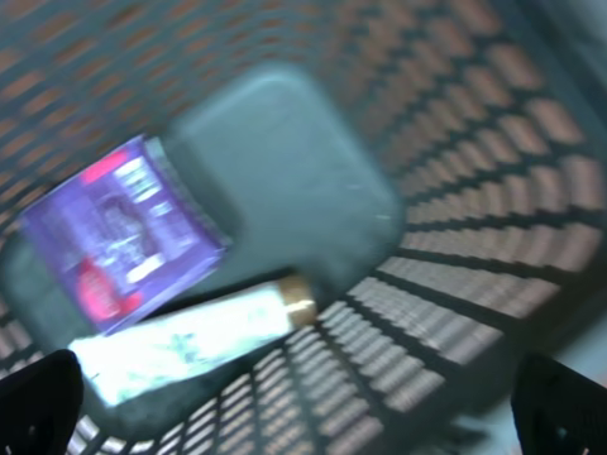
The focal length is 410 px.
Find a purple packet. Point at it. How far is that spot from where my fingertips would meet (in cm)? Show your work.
Where the fingertips would meet: pixel (286, 374), depth ≈ 9.5 cm
Purple packet: pixel (115, 231), depth ≈ 34.1 cm
Forward = object depth − fingertip depth = 34.1 − 9.5 = 24.6 cm
Right of the fingertips ≈ -14.4 cm
Down from the fingertips ≈ -3.2 cm
Distance = √(forward² + right² + down²) = √(24.6² + (-14.4)² + (-3.2)²) = 28.7 cm
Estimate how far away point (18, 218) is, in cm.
35.2
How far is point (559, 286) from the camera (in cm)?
21.7
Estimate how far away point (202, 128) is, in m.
0.41
